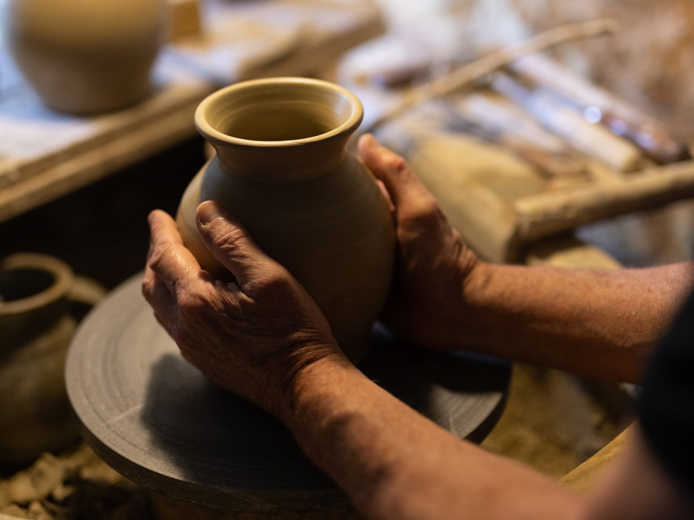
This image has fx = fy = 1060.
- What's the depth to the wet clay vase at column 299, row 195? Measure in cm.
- Relative to the camera, the wet clay vase at column 299, row 195 sits at a depth of 71.9 cm.
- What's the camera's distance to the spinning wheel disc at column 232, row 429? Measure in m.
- From the lens, the spinning wheel disc at column 232, row 429 is about 0.739 m away.
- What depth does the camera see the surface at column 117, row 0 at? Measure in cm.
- Seen from the camera, the surface at column 117, row 0 lies at a depth of 105.3 cm.
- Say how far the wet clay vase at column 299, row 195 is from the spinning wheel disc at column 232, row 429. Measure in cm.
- From the wet clay vase at column 299, row 195 to the spinning wheel disc at column 232, row 429 it is 17.1 cm.
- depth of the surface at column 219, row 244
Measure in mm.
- The depth of the surface at column 219, row 244 is 691 mm.
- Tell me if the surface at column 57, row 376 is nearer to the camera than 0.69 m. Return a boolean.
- false
